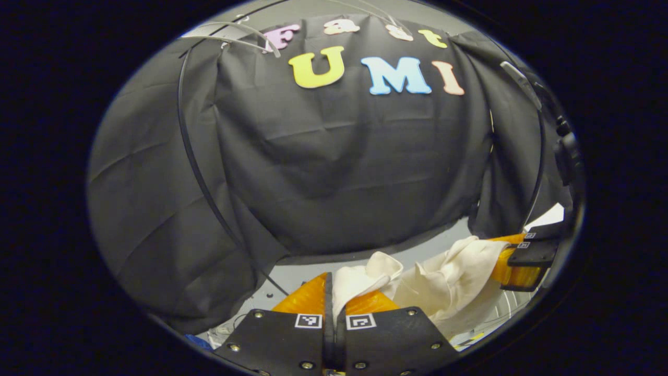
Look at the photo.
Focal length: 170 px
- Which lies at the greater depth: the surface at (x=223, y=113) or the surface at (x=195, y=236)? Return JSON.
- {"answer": "surface at (x=223, y=113)"}
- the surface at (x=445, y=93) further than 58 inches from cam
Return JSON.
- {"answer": false}
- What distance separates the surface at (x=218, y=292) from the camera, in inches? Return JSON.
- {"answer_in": 24.2}
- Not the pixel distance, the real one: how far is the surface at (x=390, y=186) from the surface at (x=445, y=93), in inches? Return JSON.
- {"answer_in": 27.4}
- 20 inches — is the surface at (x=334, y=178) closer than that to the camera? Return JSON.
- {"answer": false}
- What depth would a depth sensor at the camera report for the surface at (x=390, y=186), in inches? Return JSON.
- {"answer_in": 32.7}
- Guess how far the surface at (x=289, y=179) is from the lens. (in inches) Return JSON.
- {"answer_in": 32.3}
